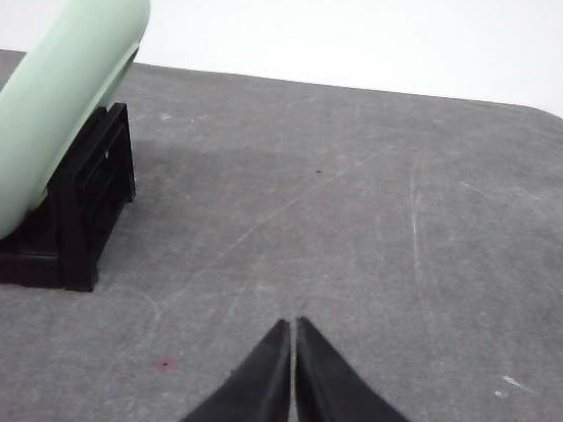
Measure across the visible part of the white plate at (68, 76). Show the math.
True span ≈ 4.1 cm
Edge pixels: (6, 84), (78, 131)
Span in the image = sqrt((78 - 6)^2 + (131 - 84)^2) = 86 px
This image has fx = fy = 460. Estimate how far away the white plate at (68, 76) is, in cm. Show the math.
Distance from the camera = focal length * true span / span in the image = 460 * 4.1 / 86 = 21.9 cm
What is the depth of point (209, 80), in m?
0.644
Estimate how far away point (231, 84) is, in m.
0.642
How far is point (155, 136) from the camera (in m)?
0.477
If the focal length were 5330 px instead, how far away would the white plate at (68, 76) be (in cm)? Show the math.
Distance from the camera = focal length * true span / span in the image = 5330 * 4.1 / 86 = 254.1 cm
